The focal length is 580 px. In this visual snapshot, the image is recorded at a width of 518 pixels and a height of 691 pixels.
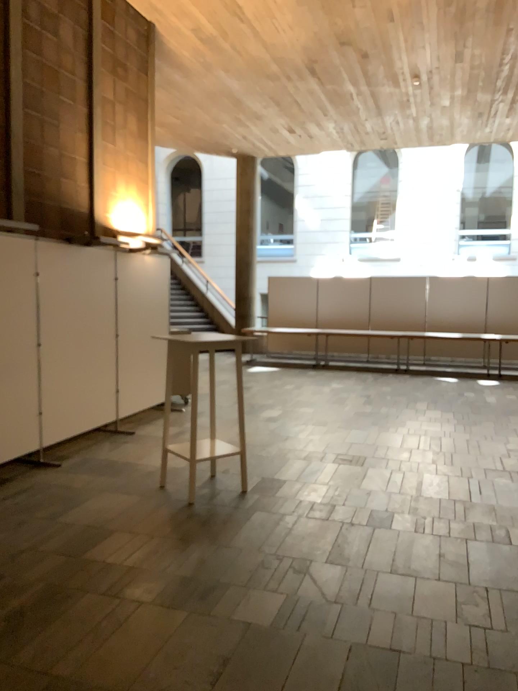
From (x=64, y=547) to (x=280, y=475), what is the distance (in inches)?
72.1

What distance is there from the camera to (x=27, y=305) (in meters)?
4.80

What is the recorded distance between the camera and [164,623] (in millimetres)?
2625

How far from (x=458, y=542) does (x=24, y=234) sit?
4000 millimetres

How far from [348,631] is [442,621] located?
0.46 m

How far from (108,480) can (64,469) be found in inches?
18.7

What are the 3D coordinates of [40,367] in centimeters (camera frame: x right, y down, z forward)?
(-185, 25, 494)

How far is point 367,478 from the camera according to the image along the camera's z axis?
4590mm

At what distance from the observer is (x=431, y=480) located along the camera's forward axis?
4.53 metres

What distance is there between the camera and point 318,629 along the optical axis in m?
2.59

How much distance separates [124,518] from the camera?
12.4ft

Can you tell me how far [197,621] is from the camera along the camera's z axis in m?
2.65

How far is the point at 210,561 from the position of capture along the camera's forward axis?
321 cm

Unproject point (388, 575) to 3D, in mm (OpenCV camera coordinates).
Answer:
(696, 1262, 3088)

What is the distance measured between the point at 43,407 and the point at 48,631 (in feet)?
8.83

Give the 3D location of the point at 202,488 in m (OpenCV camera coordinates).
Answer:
(-0.42, 1.14, 4.38)

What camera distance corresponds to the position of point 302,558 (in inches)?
128
